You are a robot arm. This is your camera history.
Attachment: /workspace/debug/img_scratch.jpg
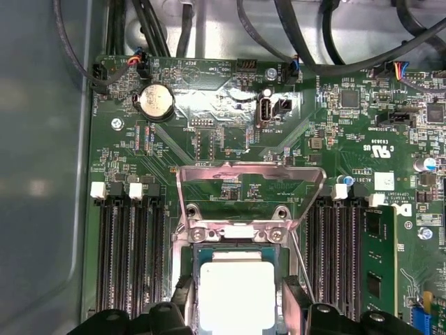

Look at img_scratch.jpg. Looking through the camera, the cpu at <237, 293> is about 16 cm away.
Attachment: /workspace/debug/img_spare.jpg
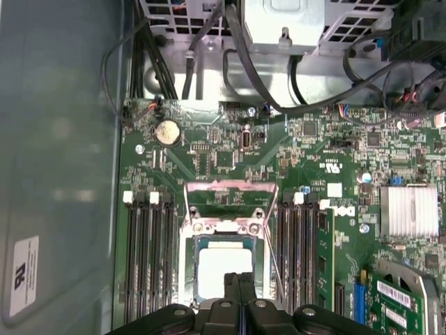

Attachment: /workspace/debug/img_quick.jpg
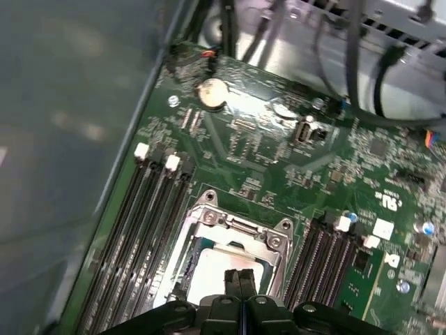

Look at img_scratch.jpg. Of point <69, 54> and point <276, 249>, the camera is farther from point <276, 249>.
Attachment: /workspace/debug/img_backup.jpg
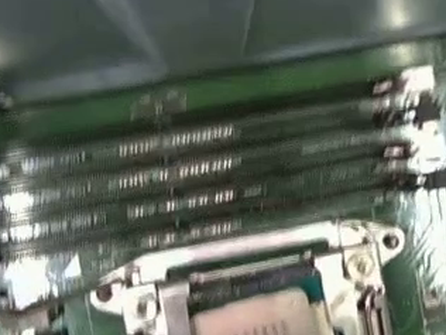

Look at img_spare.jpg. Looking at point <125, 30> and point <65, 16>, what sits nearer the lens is point <65, 16>.
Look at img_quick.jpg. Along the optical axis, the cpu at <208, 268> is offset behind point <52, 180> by 6 cm.
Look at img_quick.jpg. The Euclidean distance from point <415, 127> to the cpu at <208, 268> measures 17 cm.
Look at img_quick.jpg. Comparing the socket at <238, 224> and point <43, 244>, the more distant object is the socket at <238, 224>.
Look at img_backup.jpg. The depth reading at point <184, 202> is 18 cm.
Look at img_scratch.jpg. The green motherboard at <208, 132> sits 17 cm from the camera.
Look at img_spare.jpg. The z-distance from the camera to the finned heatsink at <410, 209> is 23 cm.
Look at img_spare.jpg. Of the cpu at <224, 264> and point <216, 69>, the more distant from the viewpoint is point <216, 69>.
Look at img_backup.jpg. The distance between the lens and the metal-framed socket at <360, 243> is 18 cm.
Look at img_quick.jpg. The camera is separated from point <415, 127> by 19 cm.
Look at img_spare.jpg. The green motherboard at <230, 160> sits 24 cm from the camera.
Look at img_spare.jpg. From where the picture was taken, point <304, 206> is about 23 cm away.
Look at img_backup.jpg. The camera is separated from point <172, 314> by 17 cm.
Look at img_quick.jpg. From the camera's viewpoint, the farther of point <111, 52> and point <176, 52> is point <176, 52>.
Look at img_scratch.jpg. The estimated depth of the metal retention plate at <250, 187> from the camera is 17 cm.
